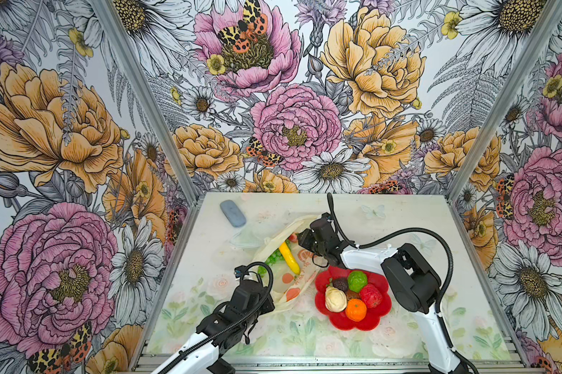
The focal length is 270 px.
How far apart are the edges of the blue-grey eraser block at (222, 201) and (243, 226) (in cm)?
16.2
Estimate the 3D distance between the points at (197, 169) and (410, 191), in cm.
96.4
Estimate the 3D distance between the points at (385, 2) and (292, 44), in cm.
27.7
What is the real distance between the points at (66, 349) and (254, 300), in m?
0.443
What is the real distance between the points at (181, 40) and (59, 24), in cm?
28.0
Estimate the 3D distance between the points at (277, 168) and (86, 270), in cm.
72.6
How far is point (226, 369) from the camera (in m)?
0.667
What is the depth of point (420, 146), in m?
1.086
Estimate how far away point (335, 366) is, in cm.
81.8
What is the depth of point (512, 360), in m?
0.824
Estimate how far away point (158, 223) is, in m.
1.009
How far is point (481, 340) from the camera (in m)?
0.839
